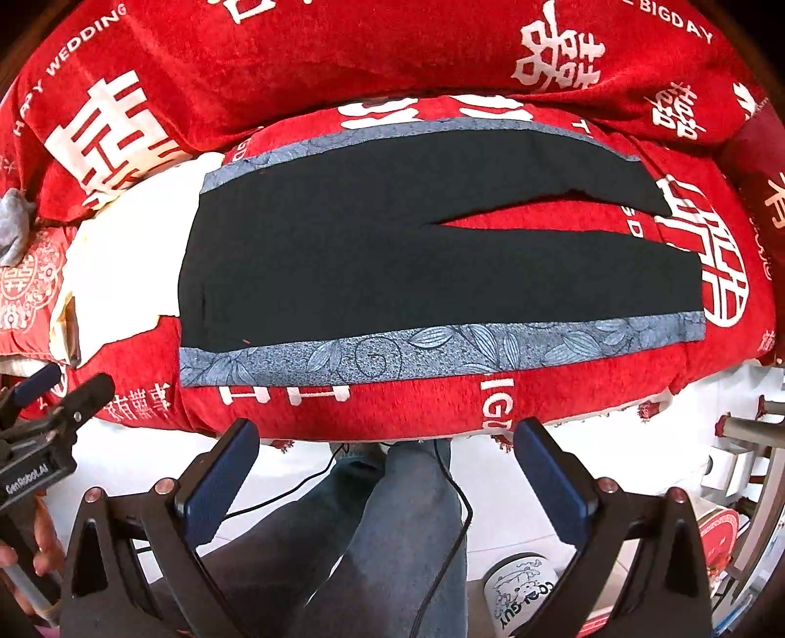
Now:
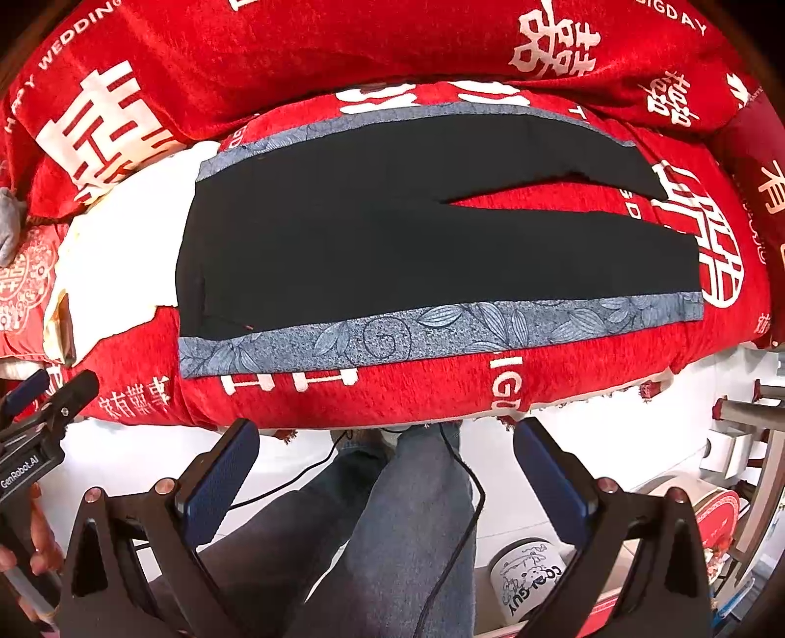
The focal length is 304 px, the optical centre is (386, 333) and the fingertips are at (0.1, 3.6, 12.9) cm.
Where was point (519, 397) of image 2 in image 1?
[510, 418]
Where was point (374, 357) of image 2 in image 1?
[365, 376]
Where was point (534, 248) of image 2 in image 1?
[529, 269]
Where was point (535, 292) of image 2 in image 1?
[529, 315]
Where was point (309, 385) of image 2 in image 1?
[303, 400]
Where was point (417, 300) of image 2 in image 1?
[408, 321]
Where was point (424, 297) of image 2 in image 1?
[415, 318]
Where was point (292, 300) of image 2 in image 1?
[287, 317]
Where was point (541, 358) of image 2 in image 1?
[533, 381]
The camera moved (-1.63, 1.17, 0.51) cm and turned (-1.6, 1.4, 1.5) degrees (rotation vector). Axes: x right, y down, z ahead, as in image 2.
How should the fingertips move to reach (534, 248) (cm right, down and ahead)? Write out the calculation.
Same point in image 1: (529, 269)
Lens distortion: too large to triangulate
Depth ~ 29.3 cm
Right of the camera ~ 16.1 cm
Down from the camera ~ -9.2 cm
From the fingertips = (right, down, depth) - fingertips = (16.1, -9.2, 29.3) - (0.1, 3.6, 12.9) = (16.0, -12.8, 16.4) cm
Would the fingertips close on that exact spot? no
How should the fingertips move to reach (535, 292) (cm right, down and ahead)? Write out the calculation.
Same point in image 1: (529, 315)
Lens distortion: too large to triangulate
Depth ~ 29.0 cm
Right of the camera ~ 15.6 cm
Down from the camera ~ -4.3 cm
From the fingertips = (right, down, depth) - fingertips = (15.6, -4.3, 29.0) - (0.1, 3.6, 12.9) = (15.5, -7.9, 16.1) cm
Would the fingertips close on that exact spot? no
